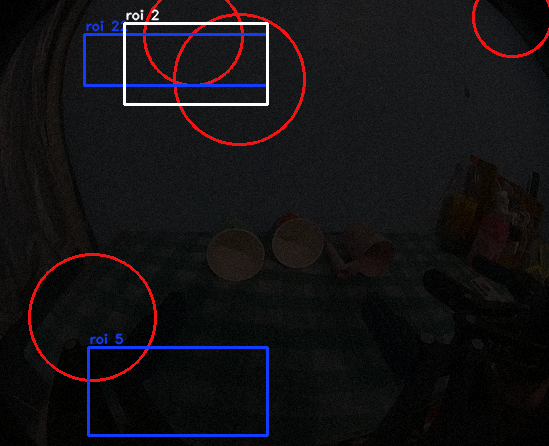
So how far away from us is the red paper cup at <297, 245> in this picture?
Looks like 405 mm.
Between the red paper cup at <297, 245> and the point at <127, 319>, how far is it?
They're about 321 mm apart.
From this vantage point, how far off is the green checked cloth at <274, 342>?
222 mm from the camera.
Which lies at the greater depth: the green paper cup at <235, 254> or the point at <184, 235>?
The more distant is the point at <184, 235>.
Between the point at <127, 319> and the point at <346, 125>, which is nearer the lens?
It's the point at <127, 319>.
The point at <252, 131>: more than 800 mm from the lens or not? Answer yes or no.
No
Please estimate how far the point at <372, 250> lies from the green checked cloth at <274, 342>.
Roughly 261 mm in a straight line.
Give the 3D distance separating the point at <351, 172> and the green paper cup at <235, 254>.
About 296 mm, straight-line.
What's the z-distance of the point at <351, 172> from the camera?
The depth is 424 mm.
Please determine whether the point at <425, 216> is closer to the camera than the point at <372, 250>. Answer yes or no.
No
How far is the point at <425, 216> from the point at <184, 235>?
The distance is about 630 mm.
